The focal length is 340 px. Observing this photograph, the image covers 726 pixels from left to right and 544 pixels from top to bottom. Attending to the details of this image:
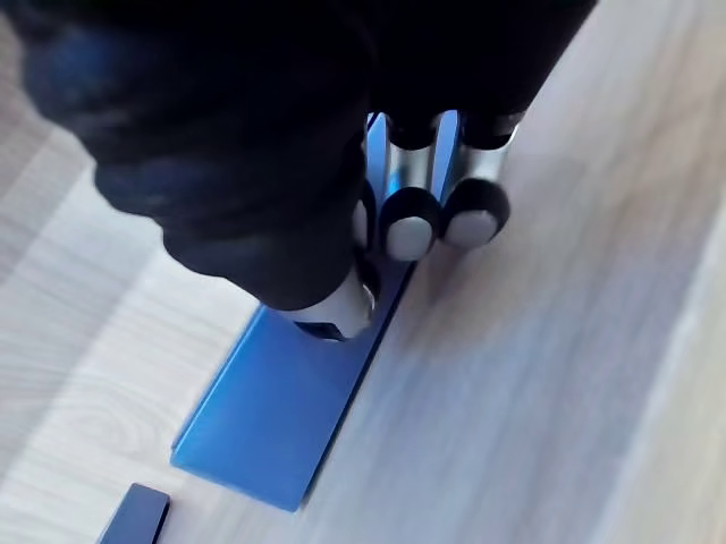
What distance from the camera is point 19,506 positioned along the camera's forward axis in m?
0.290

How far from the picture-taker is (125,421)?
0.320 m

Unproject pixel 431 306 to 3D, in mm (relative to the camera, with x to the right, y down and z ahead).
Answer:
(30, 8, 131)

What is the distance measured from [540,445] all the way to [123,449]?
1.228 feet

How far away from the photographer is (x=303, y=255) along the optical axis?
0.226 ft

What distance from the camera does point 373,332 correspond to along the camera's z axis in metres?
0.144

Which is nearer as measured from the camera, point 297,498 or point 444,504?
point 444,504

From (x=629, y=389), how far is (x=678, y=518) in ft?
0.073

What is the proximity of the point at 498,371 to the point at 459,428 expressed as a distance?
0.75 inches

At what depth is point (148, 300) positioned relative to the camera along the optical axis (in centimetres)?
32.9

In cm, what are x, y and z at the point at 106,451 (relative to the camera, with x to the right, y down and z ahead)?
(-22.9, 15.4, 31.4)

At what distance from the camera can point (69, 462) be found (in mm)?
304

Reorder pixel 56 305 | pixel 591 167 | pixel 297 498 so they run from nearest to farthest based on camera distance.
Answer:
1. pixel 591 167
2. pixel 297 498
3. pixel 56 305

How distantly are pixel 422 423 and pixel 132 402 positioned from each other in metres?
0.324

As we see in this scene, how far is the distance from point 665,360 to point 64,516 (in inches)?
17.64

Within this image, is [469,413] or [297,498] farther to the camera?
[297,498]

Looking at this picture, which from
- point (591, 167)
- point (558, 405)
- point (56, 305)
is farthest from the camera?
point (56, 305)

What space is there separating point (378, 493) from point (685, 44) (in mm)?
163

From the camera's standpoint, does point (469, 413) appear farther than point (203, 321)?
No

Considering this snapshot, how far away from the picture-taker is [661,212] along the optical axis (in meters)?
0.079

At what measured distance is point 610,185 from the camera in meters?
0.094

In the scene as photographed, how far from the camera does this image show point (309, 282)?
0.077 meters

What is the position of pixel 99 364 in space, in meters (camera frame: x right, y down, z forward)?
(-0.234, 0.072, 0.314)
